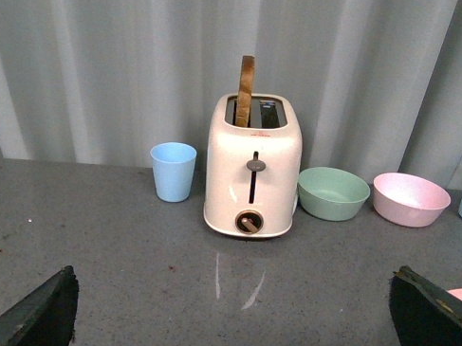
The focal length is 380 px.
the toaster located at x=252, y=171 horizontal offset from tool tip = 60 mm right
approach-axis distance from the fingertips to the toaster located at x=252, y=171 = 349 mm
